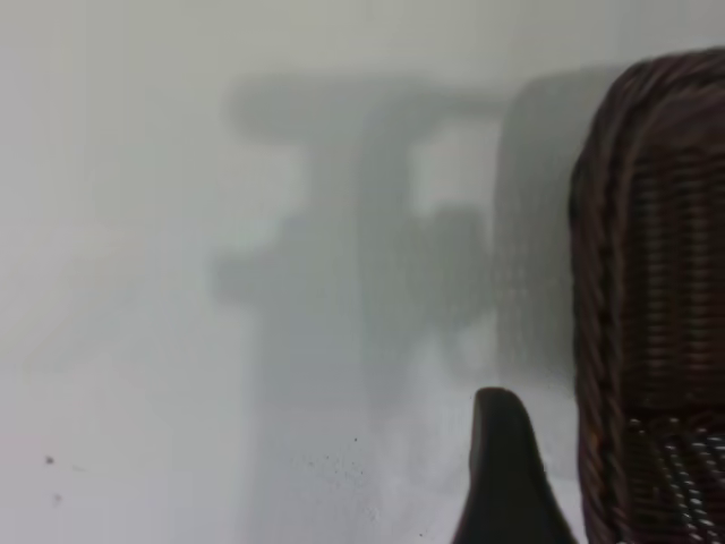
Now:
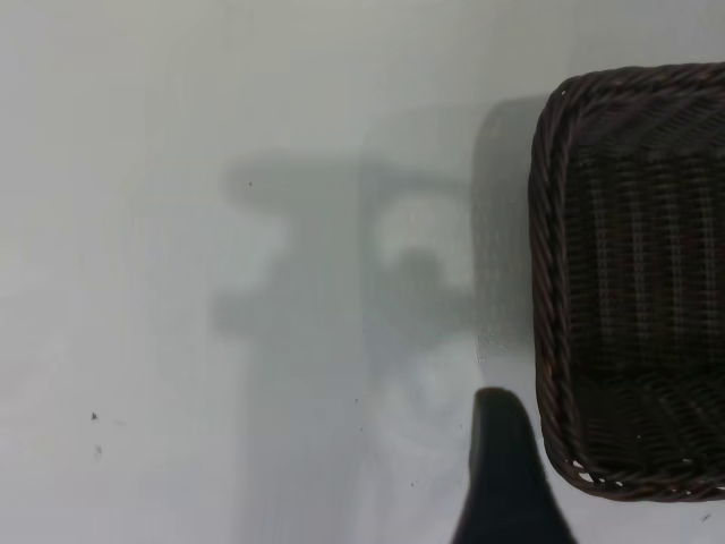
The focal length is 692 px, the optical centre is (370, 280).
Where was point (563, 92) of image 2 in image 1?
[629, 81]
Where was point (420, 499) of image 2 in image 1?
out of view
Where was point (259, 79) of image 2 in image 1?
[235, 48]
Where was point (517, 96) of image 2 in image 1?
[554, 73]
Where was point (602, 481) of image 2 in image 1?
out of view
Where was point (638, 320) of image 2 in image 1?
[693, 350]
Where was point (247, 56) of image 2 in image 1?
[220, 18]
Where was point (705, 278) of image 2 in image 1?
out of view
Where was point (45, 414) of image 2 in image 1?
out of view
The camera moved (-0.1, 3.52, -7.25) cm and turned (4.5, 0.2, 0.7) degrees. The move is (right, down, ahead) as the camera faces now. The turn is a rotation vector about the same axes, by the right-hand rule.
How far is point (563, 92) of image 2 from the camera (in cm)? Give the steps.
Match in image 1: (629, 81)
Lens distortion: small
With the camera's turn undone = (629, 81) rotated by (-4.5, -0.2, -0.7) degrees = (619, 136)
Parallax in x = 619 - 563 = 56 px
Pixels from centre = 619 - 370 = 249 px
Depth = (focal length * move right - pixels from centre * move ahead) / parallax = (692 * (-0.1) - 249 * (-7.25)) / 56 = (-69.2 - (-1805.25)) / 56 = 1736.05 / 56 = 31.0 cm
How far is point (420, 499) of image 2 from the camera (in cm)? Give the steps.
Match in image 1: out of view, so can't triangulate
Estimated depth: about 42.4 cm
